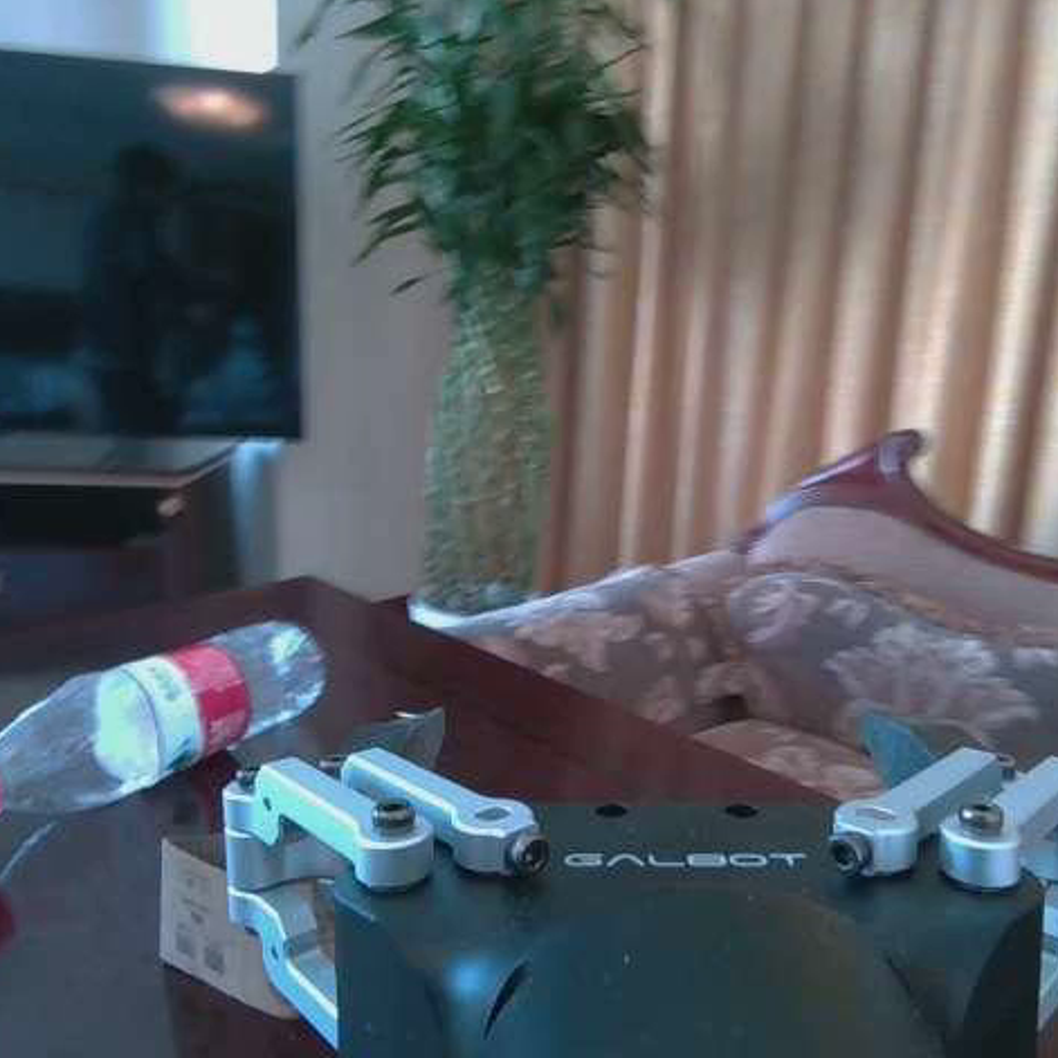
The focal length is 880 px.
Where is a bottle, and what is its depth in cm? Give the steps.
Position in the image: (129, 722)
Edge pixels: (99, 669), (144, 789)
Size in the image = √((144 − 99)² + (789 − 669)²) = 128 px
Real size ≈ 6.6 cm
Depth = focal length × real size / size in the image = 880 × 6.6 / 128 = 45.4 cm
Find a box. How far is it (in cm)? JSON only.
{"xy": [189, 910], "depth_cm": 33.1}
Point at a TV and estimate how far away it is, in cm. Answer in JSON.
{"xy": [95, 230], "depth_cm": 216.3}
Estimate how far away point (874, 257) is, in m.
2.173
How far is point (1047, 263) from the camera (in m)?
1.910
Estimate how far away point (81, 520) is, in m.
2.193
